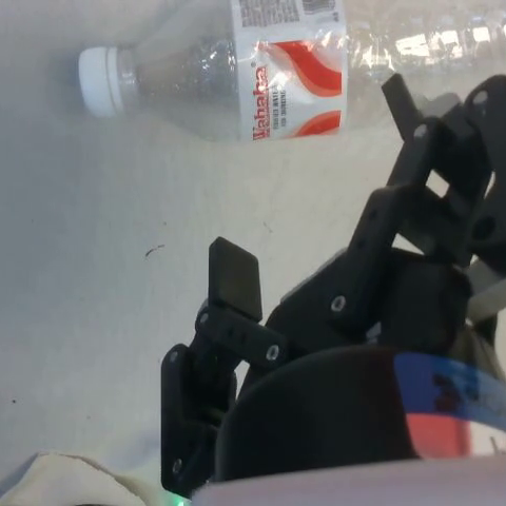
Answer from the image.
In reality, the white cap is 0.02 meters wide.
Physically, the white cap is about 0.03 meters in length.
